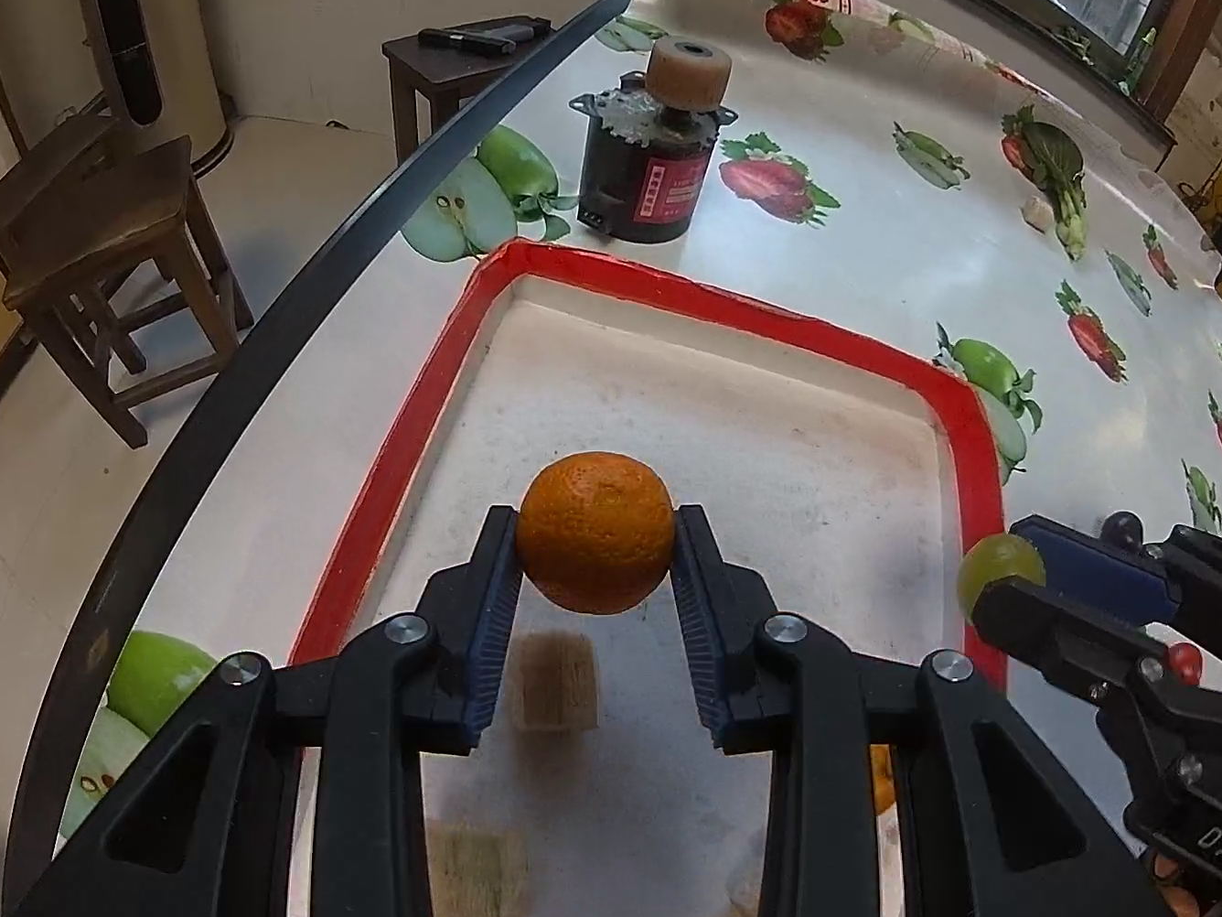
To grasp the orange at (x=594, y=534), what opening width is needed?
Width-wise, the orange at (x=594, y=534) comes in at 3.1 cm.

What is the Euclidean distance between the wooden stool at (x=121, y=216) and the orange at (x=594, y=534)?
The real-world distance between the wooden stool at (x=121, y=216) and the orange at (x=594, y=534) is approximately 93.1 cm.

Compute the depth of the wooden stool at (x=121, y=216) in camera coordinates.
The camera is separated from the wooden stool at (x=121, y=216) by 61.4 cm.

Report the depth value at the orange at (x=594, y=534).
Seen from the camera, the orange at (x=594, y=534) lies at a depth of 10.4 cm.

